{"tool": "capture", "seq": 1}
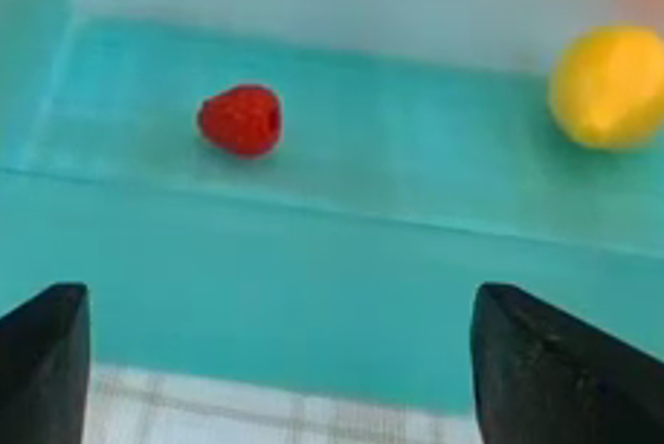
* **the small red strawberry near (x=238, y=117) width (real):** 3 cm
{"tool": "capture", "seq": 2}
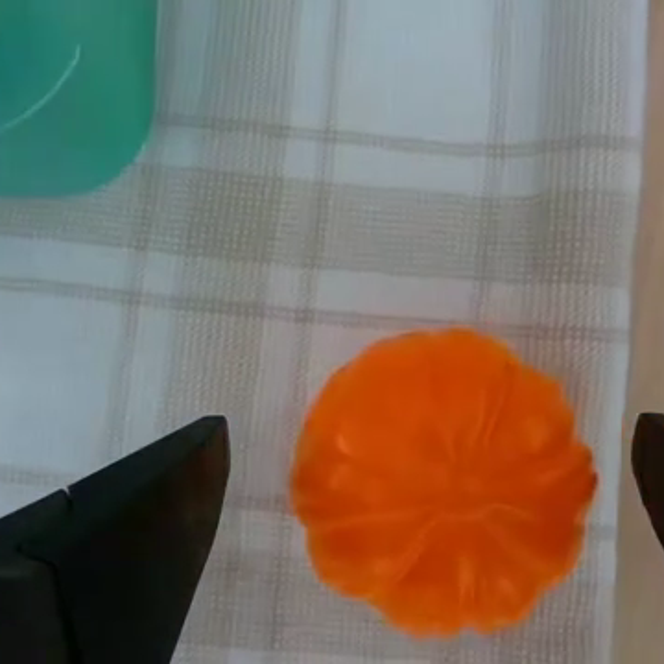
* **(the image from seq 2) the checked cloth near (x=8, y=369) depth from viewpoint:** 12 cm
